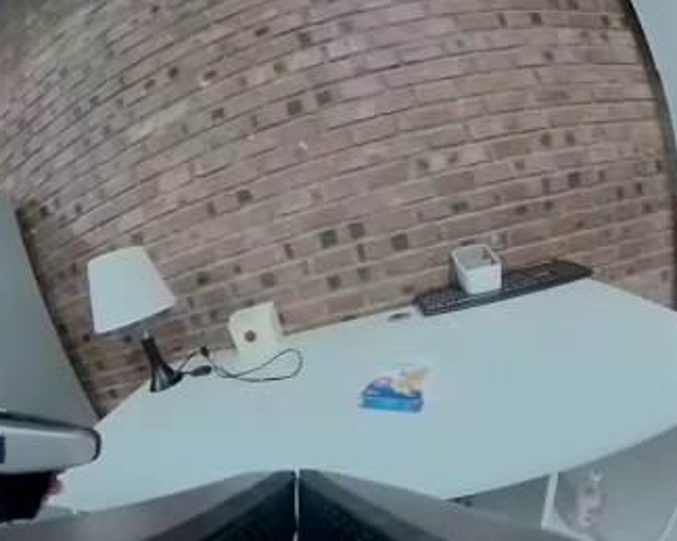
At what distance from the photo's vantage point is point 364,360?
23.38 inches

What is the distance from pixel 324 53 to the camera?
0.768 meters

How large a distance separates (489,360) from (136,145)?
1030 mm

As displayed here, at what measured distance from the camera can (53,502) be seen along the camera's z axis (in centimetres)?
30.6

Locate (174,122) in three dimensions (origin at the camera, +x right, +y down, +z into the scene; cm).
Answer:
(-44.7, -43.1, 79.7)

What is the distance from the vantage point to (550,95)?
0.766 metres

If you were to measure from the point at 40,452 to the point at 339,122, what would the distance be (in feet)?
2.798

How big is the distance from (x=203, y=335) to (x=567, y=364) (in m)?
0.897

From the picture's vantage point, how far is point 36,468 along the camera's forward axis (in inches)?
4.89

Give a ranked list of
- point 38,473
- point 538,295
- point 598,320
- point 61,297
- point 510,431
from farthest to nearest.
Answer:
point 61,297
point 538,295
point 598,320
point 510,431
point 38,473

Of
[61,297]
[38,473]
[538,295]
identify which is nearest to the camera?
[38,473]

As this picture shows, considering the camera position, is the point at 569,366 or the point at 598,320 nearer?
the point at 569,366

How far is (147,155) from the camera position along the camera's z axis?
31.95 inches

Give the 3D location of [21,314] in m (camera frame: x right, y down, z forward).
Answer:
(-0.995, 0.102, 0.713)

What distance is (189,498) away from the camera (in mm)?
66

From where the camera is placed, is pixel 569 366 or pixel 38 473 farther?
pixel 569 366

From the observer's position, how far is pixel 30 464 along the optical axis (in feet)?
0.397

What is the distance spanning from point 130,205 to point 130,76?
1.308 feet

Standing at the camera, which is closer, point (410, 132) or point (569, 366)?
point (569, 366)

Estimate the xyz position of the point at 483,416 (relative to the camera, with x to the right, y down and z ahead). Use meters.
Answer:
(0.183, 0.174, 0.349)

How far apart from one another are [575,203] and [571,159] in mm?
123

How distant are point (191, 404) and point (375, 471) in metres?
0.451

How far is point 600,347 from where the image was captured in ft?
1.326
